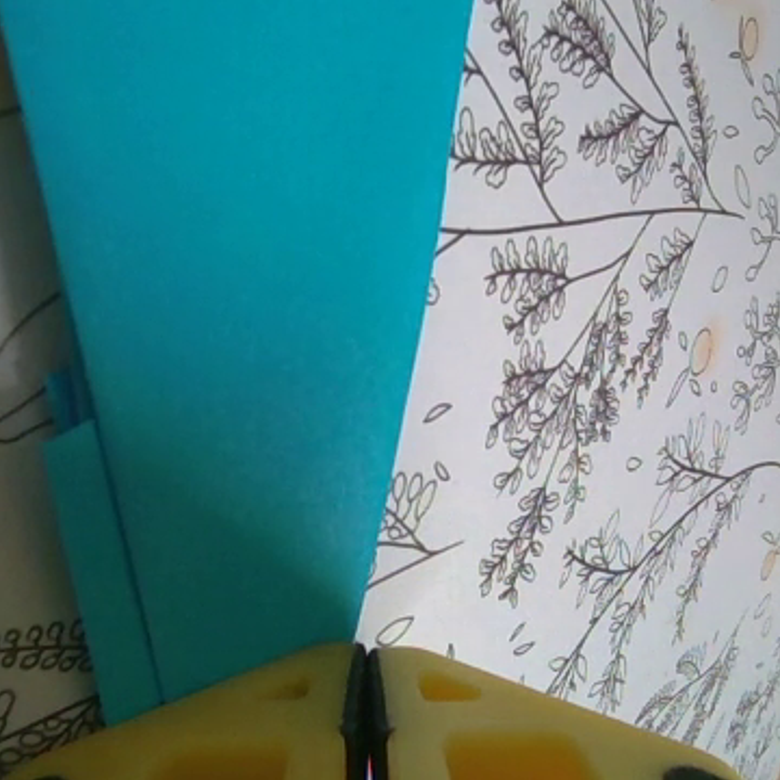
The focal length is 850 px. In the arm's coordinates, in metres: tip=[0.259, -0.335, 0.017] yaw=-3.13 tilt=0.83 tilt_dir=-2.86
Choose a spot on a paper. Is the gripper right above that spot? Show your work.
Paper: at (235, 243)
Spot straight below the gripper: (339, 668)
Offset right in the picture ~ -0.016 m
Offset up in the picture ~ 0.050 m
Picture right, in the arm's axes = (cos(yaw), sin(yaw)) = (cos(-3.13), sin(-3.13)) = (-1.000, -0.012)
Picture up, in the arm's axes = (-sin(yaw), cos(yaw)) = (0.012, -1.000)
Move = offset right * picture right + offset up * picture up = -0.016 * (-1.000, -0.012) + 0.050 * (0.012, -1.000) = (0.017, -0.050) m
Target = tip + move = (0.259, -0.335) + (0.017, -0.050) = (0.276, -0.385) m
Distance to move = sqrt(0.017**2 + (-0.050)**2) = 0.053 m
Lined up (within 0.02 m)? 0.053 >= 0.02, so no
